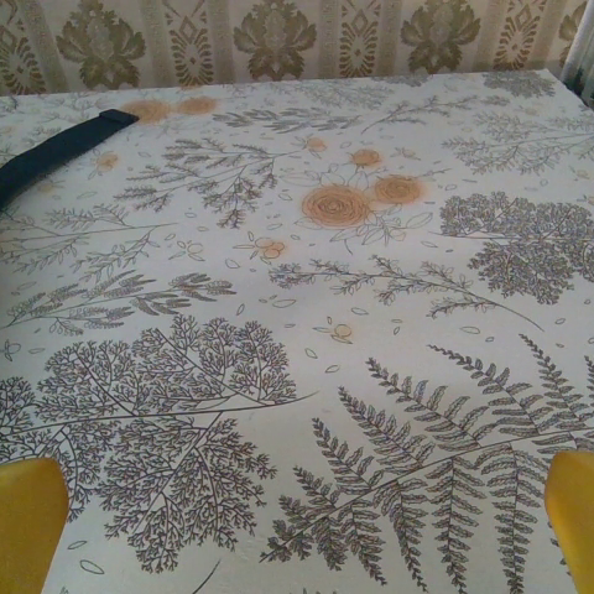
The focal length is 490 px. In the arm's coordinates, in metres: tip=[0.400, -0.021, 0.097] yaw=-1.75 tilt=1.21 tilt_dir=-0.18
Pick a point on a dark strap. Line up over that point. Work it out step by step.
Dark strap: pixel (69, 142)
Going straight down, the gripper lands at: (307, 591)
Error right in the picture: about -0.154 m
Error up in the picture: about 0.262 m
Picture right, in the arm's axes = (cos(yaw), sin(yaw)) = (cos(-1.75), sin(-1.75)) = (-0.178, -0.984)
Picture up, in the arm's axes = (-sin(yaw), cos(yaw)) = (0.984, -0.178)
Move = error right * picture right + error up * picture up = -0.154 * (-0.178, -0.984) + 0.262 * (0.984, -0.178) = (0.285, 0.105) m
Target = tip + move = (0.400, -0.021) + (0.285, 0.105) = (0.685, 0.084) m
Distance to move = sqrt(0.285^2 + 0.105^2) = 0.304 m
Lined up already (within 0.02 m)? 0.304 >= 0.02, so no
